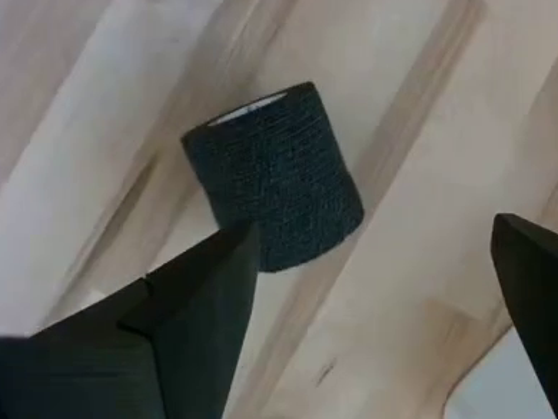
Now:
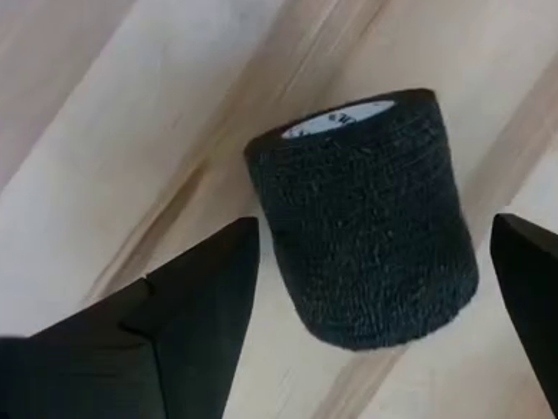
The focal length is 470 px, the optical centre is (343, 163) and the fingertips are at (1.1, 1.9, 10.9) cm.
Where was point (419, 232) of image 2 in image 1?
[306, 181]
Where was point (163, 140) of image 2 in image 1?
[122, 140]
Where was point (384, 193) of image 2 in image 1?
[275, 156]
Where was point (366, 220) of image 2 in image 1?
[265, 176]
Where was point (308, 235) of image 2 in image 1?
[228, 191]
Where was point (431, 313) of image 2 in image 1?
[322, 239]
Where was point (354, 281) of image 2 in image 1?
[263, 221]
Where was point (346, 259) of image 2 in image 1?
[256, 205]
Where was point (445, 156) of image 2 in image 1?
[325, 126]
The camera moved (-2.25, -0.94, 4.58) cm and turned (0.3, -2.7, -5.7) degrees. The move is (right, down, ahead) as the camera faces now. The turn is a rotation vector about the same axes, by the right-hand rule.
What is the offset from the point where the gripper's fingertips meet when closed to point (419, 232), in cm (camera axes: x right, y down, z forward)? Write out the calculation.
Same point in image 1: (306, 181)
Lens distortion: small
With the camera's turn undone = (306, 181) rotated by (-0.3, 2.7, 5.7) degrees = (326, 181)
Disparity in x = 326 − 419 = -93 px
Pixels from centre = 326 − 343 = -17 px
Depth = (focal length × move right − pixels from centre × move ahead) ÷ disparity = (470 × (-2.25) − (-17) × 4.58) ÷ (-93) = (-1057.5 − (-77.86)) ÷ (-93) = -979.64 ÷ (-93) = 10.5 cm
Right of the camera = (x − centre x) × depth ÷ focal length = (419 − 343) × 10.5 ÷ 470 = 1.7 cm
Down from the camera = (y − centre y) × depth ÷ focal length = (232 − 163) × 10.5 ÷ 470 = 1.5 cm
Offset = (right, down, depth) − fingertips = (1.7, 1.5, 10.5) − (1.1, 1.9, 10.9) = (0.6, -0.4, -0.4) cm
Between the fingers? yes
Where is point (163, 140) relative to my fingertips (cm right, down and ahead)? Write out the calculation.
Same point in image 1: (122, 140)
Lens distortion: small, but there's too little parallax to triangulate reliably
Depth ≈ 13.9 cm
Right of the camera = (x − centre x) × depth ÷ focal length = (163 − 343) × 13.9 ÷ 470 = -5.3 cm
Down from the camera = (y − centre y) × depth ÷ focal length = (140 − 163) × 13.9 ÷ 470 = -0.7 cm
Offset = (right, down, depth) − fingertips = (-5.3, -0.7, 13.9) − (1.1, 1.9, 10.9) = (-6.4, -2.6, 3.0) cm
Between the fingers? no
